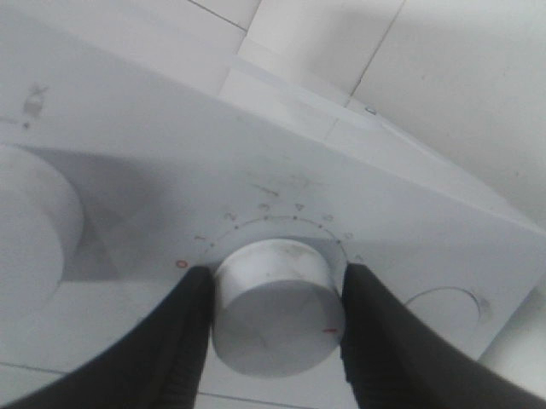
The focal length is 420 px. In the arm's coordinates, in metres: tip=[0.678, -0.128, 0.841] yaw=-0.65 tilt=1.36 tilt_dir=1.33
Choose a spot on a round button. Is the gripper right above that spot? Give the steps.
Round button: at (444, 308)
Where the gripper would land: (274, 299)
Gap right in the image ≈ 0.009 m
Gap up in the image ≈ 0.008 m (measured in the arm's xy plane; from this camera angle, the point appears below the landing spot)
Image right, in the arm's axes = (cos(yaw), sin(yaw)) = (cos(-0.65), sin(-0.65)) = (0.796, -0.605)
Image up, in the arm's axes = (-sin(yaw), cos(yaw)) = (0.605, 0.796)
Move = gap right * image right + gap up * image up = 0.009 * (0.796, -0.605) + 0.008 * (0.605, 0.796) = (0.012, 0.001) m
New position = tip + move = (0.678, -0.128) + (0.012, 0.001) = (0.690, -0.127) m
Length of the move = sqrt(0.012^2 + 0.001^2) = 0.012 m
Lined up (within 0.02 m)? 0.012 < 0.02, so yes
